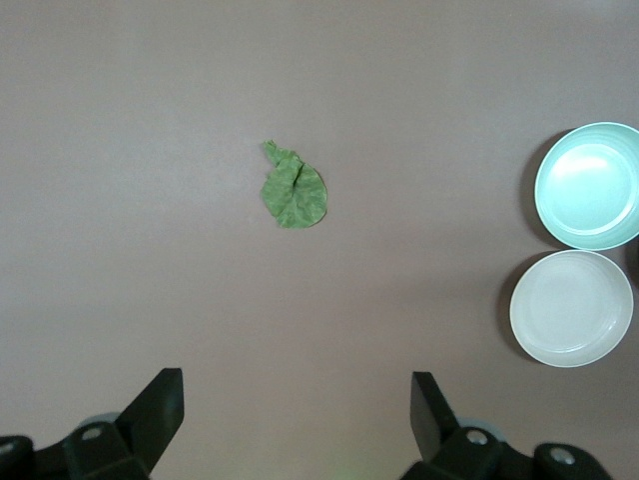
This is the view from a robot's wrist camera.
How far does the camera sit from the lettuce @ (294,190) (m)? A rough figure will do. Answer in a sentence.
Seen from the camera, the lettuce @ (294,190) lies at a depth of 0.63 m.
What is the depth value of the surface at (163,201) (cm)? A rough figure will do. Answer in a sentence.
From where the picture was taken, the surface at (163,201) is about 64 cm away.
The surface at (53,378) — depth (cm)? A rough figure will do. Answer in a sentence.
The estimated depth of the surface at (53,378) from the camera is 69 cm.
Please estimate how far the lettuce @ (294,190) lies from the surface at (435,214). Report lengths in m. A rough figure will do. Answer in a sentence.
The lettuce @ (294,190) and the surface at (435,214) sit about 0.23 m from each other.
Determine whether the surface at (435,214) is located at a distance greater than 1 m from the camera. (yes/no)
No.
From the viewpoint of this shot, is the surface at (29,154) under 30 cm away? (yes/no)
No.
